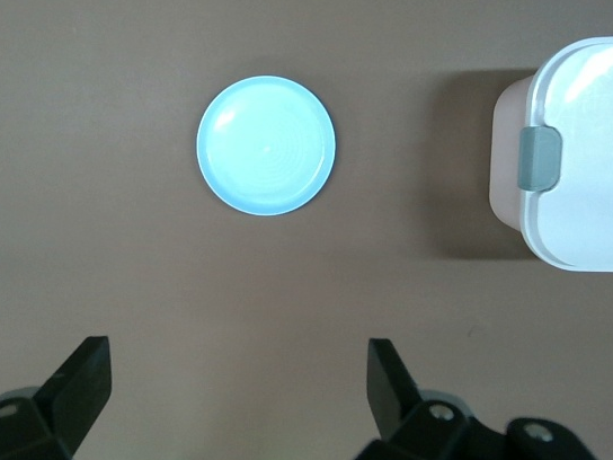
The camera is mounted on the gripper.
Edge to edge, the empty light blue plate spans 18.7cm.
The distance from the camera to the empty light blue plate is 59.8cm.
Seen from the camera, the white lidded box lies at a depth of 43.7cm.
